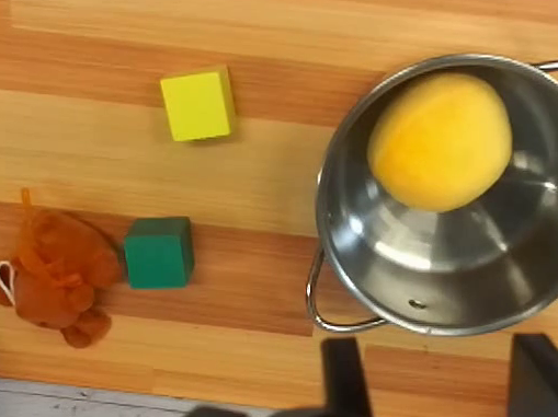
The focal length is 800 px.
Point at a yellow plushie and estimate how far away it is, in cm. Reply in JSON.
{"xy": [440, 139], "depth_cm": 35.2}
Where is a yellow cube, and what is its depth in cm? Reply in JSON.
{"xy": [196, 92], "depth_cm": 37.5}
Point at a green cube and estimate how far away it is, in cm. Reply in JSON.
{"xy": [158, 245], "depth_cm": 41.0}
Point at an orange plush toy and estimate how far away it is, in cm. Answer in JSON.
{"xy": [65, 265], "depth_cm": 41.1}
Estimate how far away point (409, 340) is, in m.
0.459
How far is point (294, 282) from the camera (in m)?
0.448
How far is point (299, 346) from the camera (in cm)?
46.5
